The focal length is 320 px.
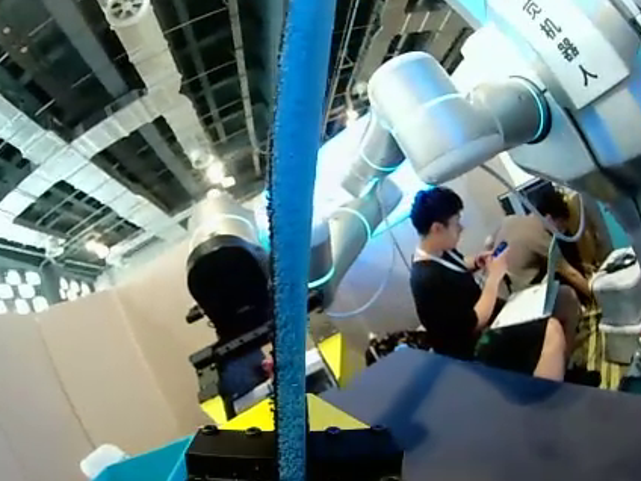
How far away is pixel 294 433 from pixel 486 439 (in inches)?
18.80

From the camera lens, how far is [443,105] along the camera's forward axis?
368 millimetres

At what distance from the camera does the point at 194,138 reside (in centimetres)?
652.2

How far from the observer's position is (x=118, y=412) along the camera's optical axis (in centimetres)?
185.1

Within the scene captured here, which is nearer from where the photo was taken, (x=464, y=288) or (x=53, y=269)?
(x=464, y=288)

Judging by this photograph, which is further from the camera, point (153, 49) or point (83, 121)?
point (83, 121)

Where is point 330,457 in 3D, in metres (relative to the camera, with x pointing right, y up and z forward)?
(0.003, -0.053, 0.065)

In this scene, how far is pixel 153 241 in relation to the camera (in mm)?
8132

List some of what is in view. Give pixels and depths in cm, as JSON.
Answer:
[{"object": "insole", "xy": [300, 206], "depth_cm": 5.6}]

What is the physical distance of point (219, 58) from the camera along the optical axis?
5.497 meters

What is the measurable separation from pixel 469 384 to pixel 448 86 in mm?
548

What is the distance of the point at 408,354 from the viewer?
93.0cm

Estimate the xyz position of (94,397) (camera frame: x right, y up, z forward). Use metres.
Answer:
(-1.706, -1.152, 1.760)

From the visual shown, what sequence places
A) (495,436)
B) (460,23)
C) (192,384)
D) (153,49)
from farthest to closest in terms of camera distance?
(460,23) > (153,49) > (192,384) > (495,436)

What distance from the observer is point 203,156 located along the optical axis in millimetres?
7124

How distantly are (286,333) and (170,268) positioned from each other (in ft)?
8.497

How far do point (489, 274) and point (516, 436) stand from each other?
1120mm

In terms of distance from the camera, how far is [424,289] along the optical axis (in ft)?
4.205
